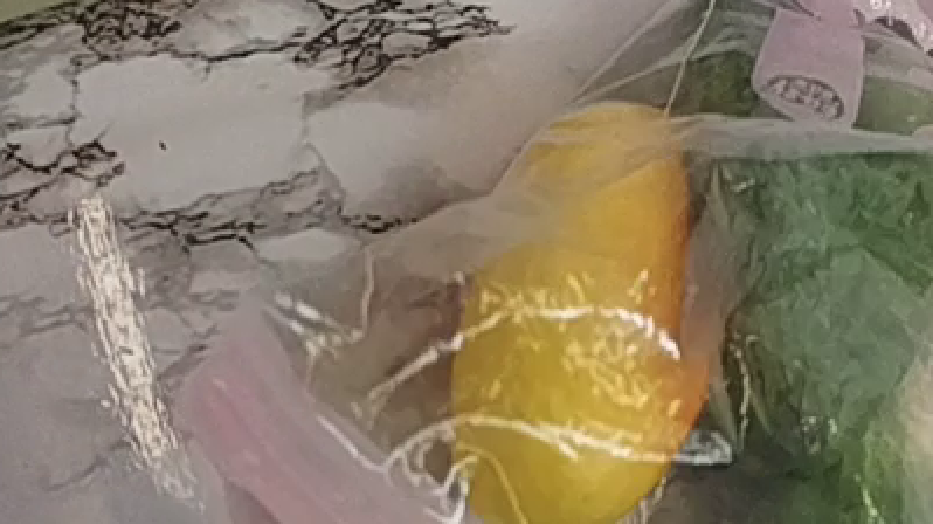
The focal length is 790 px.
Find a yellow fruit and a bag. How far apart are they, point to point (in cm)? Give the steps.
Yellow fruit: pixel (581, 389), depth ≈ 15.0 cm
Bag: pixel (658, 457), depth ≈ 15.6 cm
Gap in the image plane ≈ 2.1 cm
Depth gap = 15.6 − 15.0 = 0.6 cm
Total distance = √(gap in the image plane² + depth gap²) = √(2.1² + 0.6²) = 2.2 cm
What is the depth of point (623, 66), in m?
0.221
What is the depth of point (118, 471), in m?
0.150
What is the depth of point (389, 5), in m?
0.204
